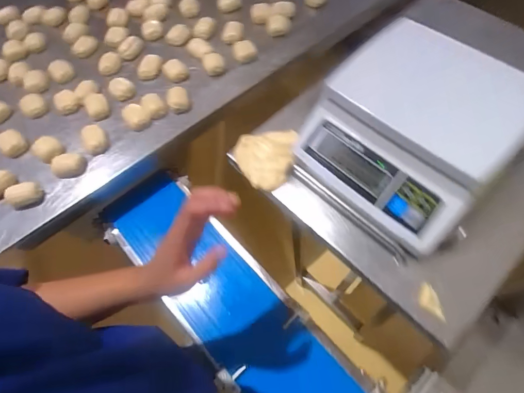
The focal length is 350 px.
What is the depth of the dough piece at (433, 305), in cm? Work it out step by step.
Endpoints: (425, 282), (441, 322)
Physical span ≈ 5.4 cm
Apparent span = √((441 - 425)² + (322 - 282)²) = 43 px
Distance from the camera = focal length · physical span / apparent span = 350 · 5.4 / 43 = 44.0 cm
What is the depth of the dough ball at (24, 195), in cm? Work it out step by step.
Endpoints: (4, 200), (43, 190)
Physical span ≈ 7.5 cm
Apparent span = √((43 - 4)² + (200 - 190)²) = 40 px
Distance from the camera = focal length · physical span / apparent span = 350 · 7.5 / 40 = 65.6 cm
